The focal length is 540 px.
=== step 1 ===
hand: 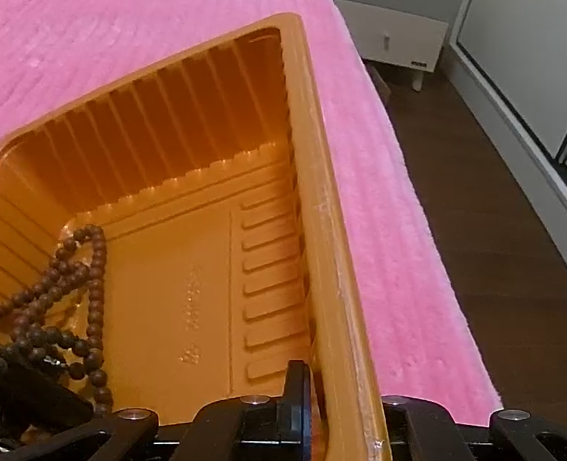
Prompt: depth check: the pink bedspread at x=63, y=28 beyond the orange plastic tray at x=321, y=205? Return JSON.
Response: {"result": true}

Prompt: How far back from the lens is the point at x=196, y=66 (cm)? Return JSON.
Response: {"result_cm": 28.9}

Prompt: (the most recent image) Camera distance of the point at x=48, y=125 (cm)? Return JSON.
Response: {"result_cm": 30.4}

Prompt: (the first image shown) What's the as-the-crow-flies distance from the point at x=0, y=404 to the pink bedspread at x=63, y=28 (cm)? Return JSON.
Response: {"result_cm": 51.8}

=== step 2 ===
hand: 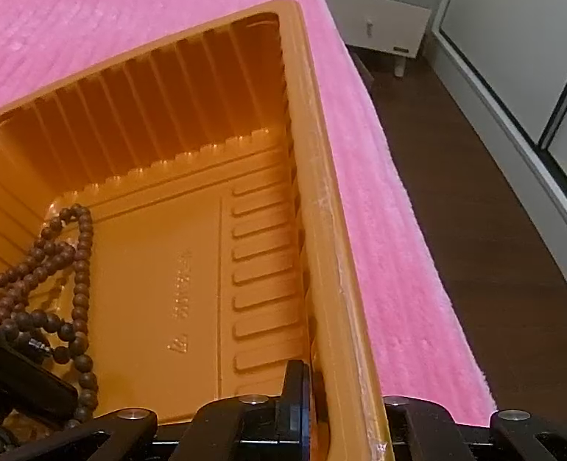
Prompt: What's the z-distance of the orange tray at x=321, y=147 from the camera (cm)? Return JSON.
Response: {"result_cm": 17.6}

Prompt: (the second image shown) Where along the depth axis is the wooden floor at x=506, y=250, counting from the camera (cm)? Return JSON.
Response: {"result_cm": 123.0}

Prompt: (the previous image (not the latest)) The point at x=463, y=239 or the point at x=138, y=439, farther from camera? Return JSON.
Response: {"result": "point at x=463, y=239"}

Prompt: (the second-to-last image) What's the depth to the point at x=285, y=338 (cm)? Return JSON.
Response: {"result_cm": 20.8}

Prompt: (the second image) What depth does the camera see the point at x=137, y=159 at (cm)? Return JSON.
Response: {"result_cm": 31.4}

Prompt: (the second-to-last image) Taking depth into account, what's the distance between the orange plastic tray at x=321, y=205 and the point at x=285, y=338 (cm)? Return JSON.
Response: {"result_cm": 7.7}

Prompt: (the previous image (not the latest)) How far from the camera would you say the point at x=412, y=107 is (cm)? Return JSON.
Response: {"result_cm": 172.4}

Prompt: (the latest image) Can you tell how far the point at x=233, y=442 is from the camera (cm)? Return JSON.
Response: {"result_cm": 8.6}

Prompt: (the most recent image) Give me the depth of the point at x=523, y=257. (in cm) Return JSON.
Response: {"result_cm": 122.2}

